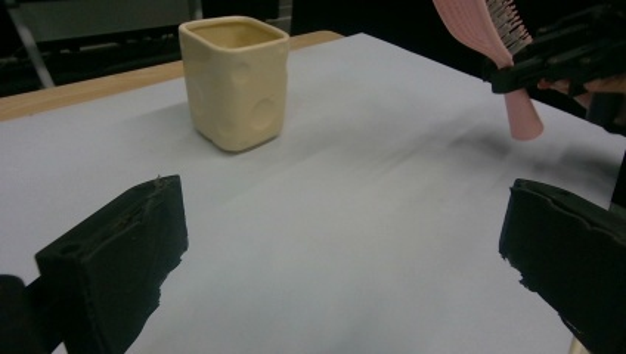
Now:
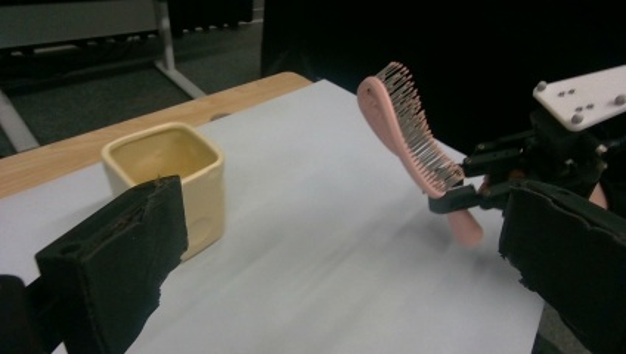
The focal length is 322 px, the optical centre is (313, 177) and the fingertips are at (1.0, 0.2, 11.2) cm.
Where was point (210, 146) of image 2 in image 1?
[275, 30]
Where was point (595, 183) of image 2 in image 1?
out of view
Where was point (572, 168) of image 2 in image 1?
out of view
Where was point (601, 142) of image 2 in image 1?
out of view
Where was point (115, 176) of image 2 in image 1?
[196, 41]
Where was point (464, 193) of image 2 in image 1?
[529, 66]
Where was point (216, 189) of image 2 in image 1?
[280, 69]
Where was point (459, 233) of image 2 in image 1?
[519, 122]
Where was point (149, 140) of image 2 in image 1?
[220, 29]
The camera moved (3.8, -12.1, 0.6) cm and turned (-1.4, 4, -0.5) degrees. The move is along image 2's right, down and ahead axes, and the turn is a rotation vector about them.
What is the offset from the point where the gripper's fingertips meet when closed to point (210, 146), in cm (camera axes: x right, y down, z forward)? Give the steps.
Same point in image 1: (275, 30)
Lens distortion: small
With the camera's turn undone = (275, 30) rotated by (1.4, -4, 0.5) degrees = (253, 18)
Disparity in y = 18 - 146 = -128 px
Pixels from centre = 18 - 177 = -159 px
Depth = (focal length * move down - pixels from centre * move ahead) / disparity = (322 * (-12.1) - (-159) * 0.6) / (-128) = (-3896.2 - (-95.4)) / (-128) = -3800.8 / (-128) = 29.7 cm
Right of the camera = (x - centre x) * depth / focal length = (210 - 313) * 29.7 / 322 = -9.5 cm
Down from the camera = (y - centre y) * depth / focal length = (146 - 177) * 29.7 / 322 = -2.9 cm
From the fingertips = (right, down, depth) - fingertips = (-9.5, -2.9, 29.7) - (1.0, 0.2, 11.2) = (-10.5, -3.1, 18.5) cm
Would the fingertips close on that exact spot? no
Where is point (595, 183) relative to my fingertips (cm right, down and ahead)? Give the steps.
Same point in image 1: out of view, so can't triangulate
Depth ≈ 25.4 cm
Right of the camera ≈ 22.6 cm
Down from the camera ≈ 0.5 cm
From the fingertips = (right, down, depth) - fingertips = (22.6, 0.5, 25.4) - (1.0, 0.2, 11.2) = (21.6, 0.3, 14.2) cm
Would the fingertips close on that exact spot? no
